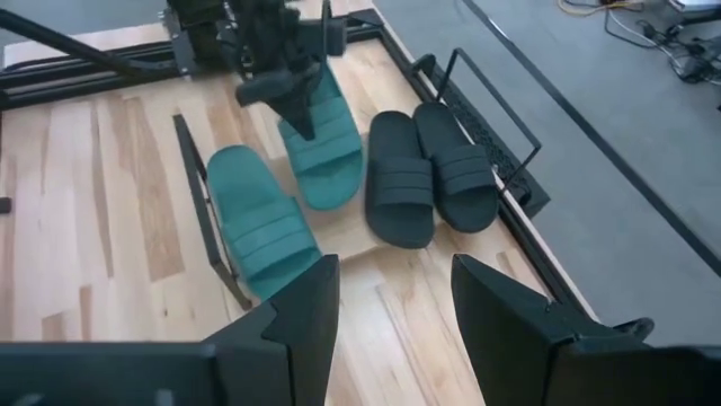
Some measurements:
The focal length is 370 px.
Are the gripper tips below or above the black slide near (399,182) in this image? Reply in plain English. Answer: The gripper tips appear below the black slide near (399,182) in the image.
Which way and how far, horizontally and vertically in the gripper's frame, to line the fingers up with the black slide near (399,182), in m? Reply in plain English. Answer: The alignment correction needed for the black slide near (399,182) in gripper coordinates is 0.040 metres right and 0.095 metres down.
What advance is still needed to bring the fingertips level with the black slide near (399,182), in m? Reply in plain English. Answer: The axial distance from the jaws to the black slide near (399,182) is 0.392 metres.
